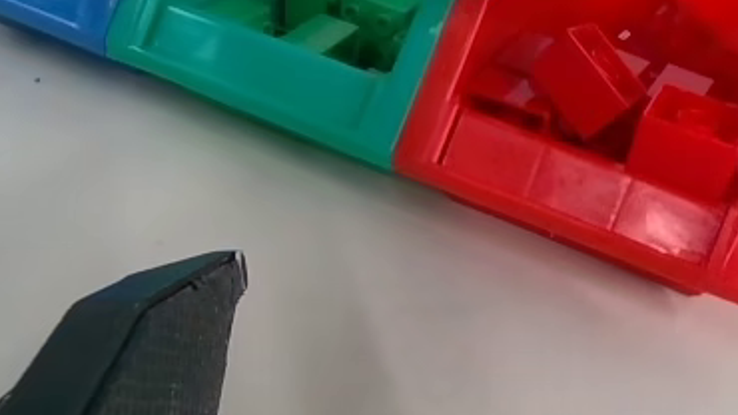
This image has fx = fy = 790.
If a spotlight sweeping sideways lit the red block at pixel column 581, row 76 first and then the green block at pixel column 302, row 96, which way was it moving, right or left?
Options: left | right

left

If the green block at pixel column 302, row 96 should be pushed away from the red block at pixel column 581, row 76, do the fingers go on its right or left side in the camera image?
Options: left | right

right

